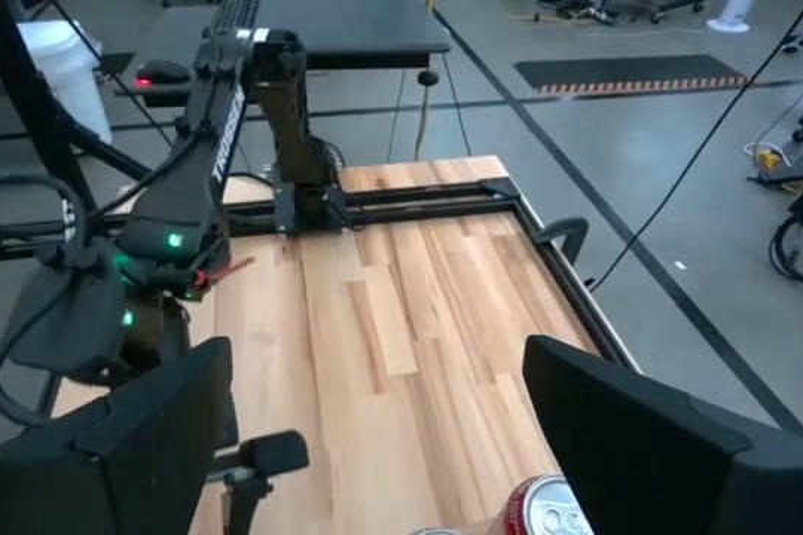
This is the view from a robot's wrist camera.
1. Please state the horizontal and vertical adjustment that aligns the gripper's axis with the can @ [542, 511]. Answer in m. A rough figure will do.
right by 0.10m; down by 0.16m
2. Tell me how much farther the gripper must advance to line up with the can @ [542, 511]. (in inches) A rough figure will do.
4in
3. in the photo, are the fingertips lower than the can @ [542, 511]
no
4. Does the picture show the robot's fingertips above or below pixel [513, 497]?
above
